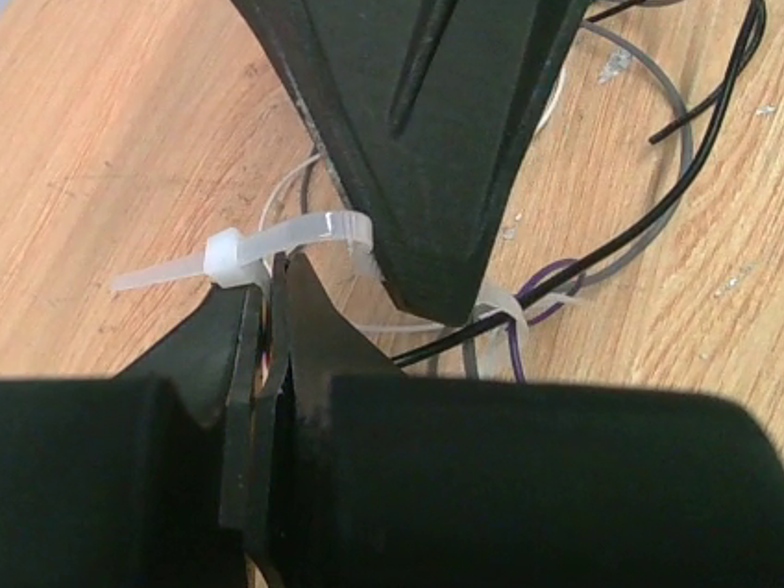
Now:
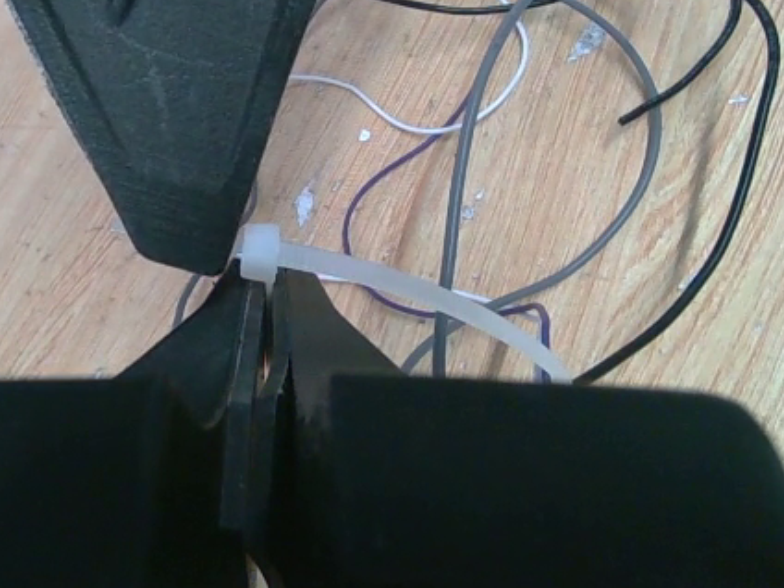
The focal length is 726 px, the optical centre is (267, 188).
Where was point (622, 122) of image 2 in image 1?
[653, 141]
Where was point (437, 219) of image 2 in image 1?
hidden
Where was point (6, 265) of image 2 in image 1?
[80, 305]
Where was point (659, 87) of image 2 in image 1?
[687, 104]
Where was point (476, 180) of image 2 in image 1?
[515, 202]
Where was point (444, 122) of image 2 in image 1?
hidden
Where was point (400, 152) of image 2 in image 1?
hidden
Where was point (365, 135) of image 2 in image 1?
hidden
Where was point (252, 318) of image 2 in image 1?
on the gripper
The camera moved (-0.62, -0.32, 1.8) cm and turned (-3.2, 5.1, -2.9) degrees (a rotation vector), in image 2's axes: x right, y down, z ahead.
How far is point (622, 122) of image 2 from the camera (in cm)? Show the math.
In image 1: (653, 141)
Lens distortion: small
Corrected for the turn = (653, 141) rotated by (3.2, -5.1, 2.9) degrees = (578, 120)
Shift in x = 578 - 622 = -44 px
Pixels from centre = 578 - 267 = 311 px
Depth = (focal length × move right - pixels from centre × move ahead) / shift = (726 × (-0.62) - 311 × 1.8) / (-44) = (-450.12 - 559.8) / (-44) = -1009.92 / (-44) = 23.0 cm
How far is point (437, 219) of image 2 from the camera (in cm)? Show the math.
In image 1: hidden, so can't triangulate
Depth by eye ≈ 24.6 cm
